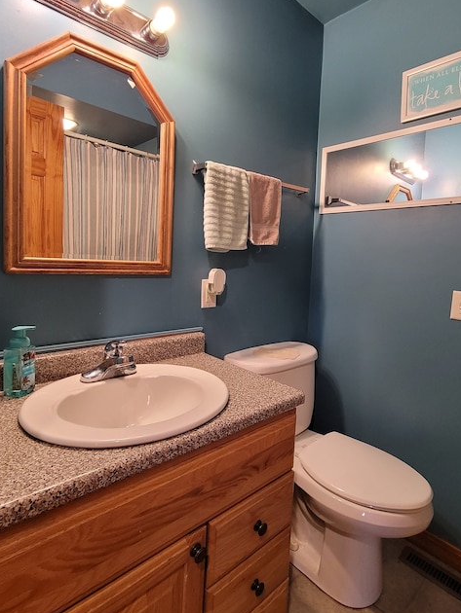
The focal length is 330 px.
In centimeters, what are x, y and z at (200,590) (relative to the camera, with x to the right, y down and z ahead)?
(-6, 65, 82)

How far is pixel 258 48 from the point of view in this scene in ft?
4.50

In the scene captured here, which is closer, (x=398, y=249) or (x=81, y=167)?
(x=81, y=167)

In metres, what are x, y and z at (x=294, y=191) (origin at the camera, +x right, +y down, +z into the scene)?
(0.33, -0.59, 1.62)

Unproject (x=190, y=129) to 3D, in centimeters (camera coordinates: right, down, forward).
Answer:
(-15, -67, 123)

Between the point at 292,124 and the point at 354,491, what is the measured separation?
5.21ft

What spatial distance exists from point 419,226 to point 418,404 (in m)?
0.78

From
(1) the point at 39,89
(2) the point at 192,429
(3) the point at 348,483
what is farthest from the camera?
(3) the point at 348,483

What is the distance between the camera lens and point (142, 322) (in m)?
1.22

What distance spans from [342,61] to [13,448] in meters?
1.99

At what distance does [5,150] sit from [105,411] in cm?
75

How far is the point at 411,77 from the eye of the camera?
4.24 feet

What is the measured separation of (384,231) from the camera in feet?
4.74

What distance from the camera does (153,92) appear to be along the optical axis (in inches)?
43.6

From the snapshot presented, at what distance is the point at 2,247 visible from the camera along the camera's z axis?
0.95 meters

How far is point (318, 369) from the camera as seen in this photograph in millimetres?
1791

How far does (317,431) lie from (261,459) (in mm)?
1080

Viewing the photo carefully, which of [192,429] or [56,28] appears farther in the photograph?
[56,28]

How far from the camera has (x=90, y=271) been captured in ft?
3.56

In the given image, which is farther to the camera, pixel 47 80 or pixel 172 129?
pixel 172 129

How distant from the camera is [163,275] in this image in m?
1.25

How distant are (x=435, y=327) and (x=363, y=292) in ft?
1.17

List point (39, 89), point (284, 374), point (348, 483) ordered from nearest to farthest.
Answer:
point (39, 89) → point (348, 483) → point (284, 374)
